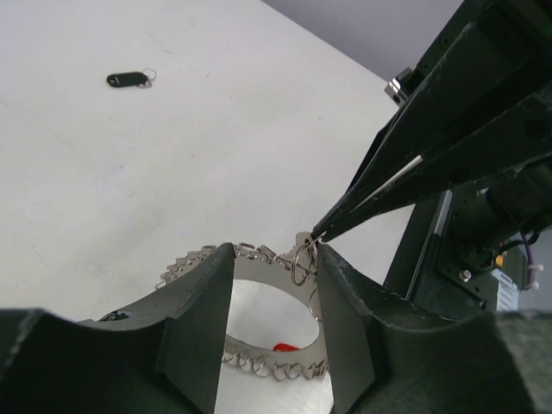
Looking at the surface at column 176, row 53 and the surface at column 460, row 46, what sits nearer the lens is the surface at column 460, row 46.
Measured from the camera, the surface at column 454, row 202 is 47.4 centimeters away.
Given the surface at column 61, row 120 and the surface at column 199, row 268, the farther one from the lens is the surface at column 61, row 120.
